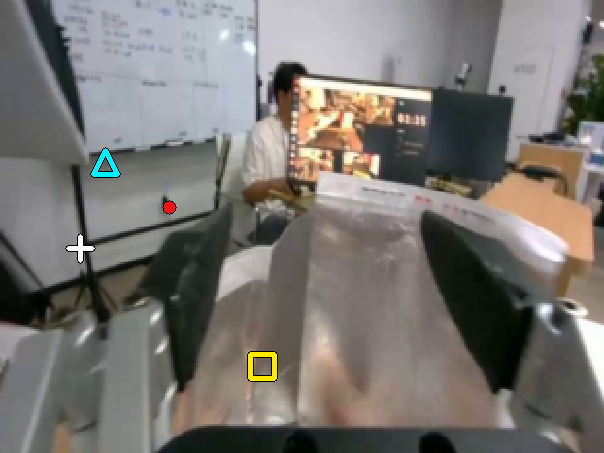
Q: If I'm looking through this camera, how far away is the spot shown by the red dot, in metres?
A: Somewhere near 3.02 m.
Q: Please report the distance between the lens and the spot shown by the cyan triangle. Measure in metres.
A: I'd estimate 2.55 m.
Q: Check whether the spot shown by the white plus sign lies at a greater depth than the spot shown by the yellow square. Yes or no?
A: yes
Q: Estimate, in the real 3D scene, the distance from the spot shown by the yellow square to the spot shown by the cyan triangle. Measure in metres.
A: My estimate is 2.74 m.
